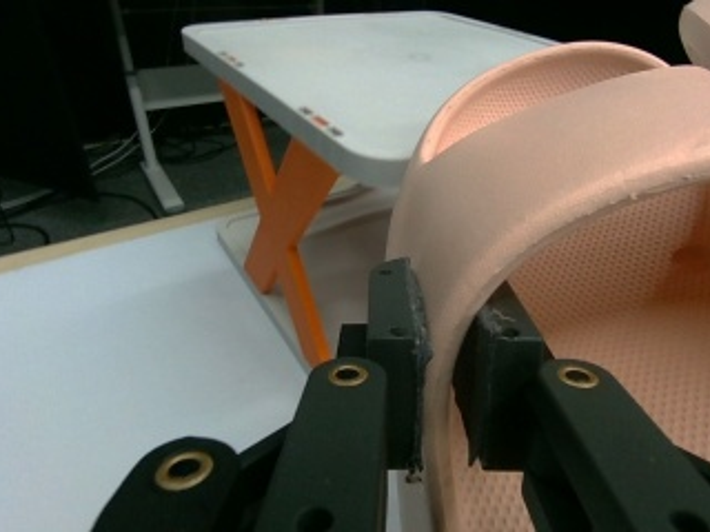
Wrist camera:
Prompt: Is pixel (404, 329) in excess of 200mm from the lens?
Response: no

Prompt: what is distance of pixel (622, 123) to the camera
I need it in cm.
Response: 8.2cm or so.

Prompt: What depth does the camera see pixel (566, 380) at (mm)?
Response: Around 69mm.

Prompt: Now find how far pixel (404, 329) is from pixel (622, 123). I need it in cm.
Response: My estimate is 5.3cm.

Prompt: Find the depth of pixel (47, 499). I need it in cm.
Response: Approximately 25.4cm.

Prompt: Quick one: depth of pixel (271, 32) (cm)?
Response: It's roughly 34.2cm from the lens.

